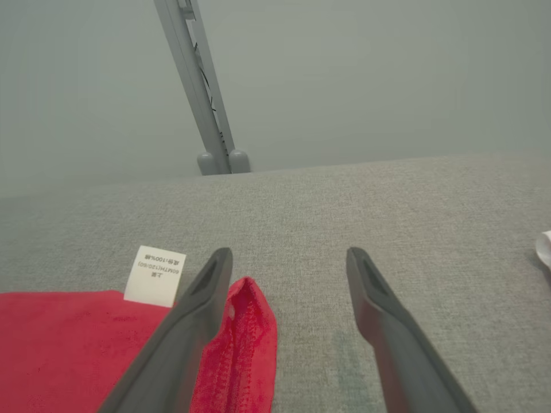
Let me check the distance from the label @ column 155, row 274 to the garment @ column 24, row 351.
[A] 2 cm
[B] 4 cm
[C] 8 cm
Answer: C
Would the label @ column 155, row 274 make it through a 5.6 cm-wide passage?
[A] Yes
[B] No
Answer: A
